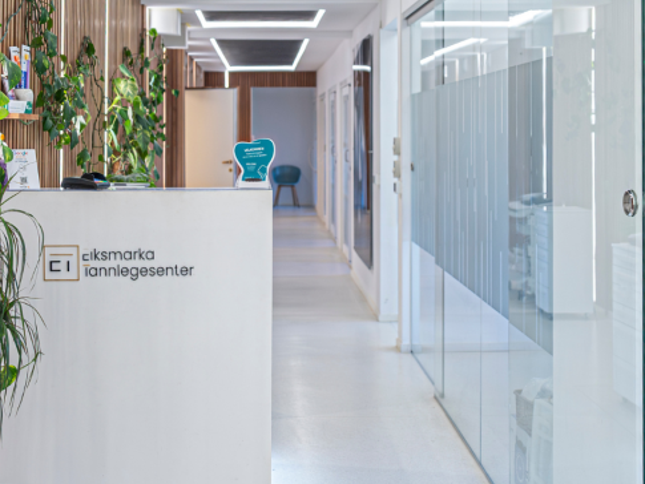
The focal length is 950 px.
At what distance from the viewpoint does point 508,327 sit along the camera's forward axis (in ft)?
13.4

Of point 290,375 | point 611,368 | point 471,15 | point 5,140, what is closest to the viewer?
point 611,368

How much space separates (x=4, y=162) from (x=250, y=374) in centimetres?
131

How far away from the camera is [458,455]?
194 inches

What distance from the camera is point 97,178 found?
3453 millimetres

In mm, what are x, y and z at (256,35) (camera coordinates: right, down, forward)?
(-780, -2430, 11234)

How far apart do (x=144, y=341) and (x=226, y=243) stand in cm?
45

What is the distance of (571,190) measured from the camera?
3046 mm

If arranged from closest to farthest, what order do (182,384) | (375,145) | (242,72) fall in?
1. (182,384)
2. (375,145)
3. (242,72)

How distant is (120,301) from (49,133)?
5.11 feet

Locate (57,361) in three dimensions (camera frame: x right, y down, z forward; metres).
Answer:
(-0.93, 0.42, 3.35)

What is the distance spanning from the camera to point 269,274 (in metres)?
3.36

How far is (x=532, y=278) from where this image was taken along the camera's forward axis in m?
3.65

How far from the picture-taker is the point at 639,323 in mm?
2521

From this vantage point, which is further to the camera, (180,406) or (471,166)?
(471,166)

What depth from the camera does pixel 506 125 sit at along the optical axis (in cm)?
410

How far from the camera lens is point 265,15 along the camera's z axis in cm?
909

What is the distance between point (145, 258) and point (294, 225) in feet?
48.3

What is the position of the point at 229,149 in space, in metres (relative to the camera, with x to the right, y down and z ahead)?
(-1.45, -1.44, 14.85)

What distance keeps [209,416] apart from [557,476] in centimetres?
123

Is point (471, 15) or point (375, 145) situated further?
point (375, 145)

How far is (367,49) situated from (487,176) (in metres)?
4.78

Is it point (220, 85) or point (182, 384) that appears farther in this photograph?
point (220, 85)
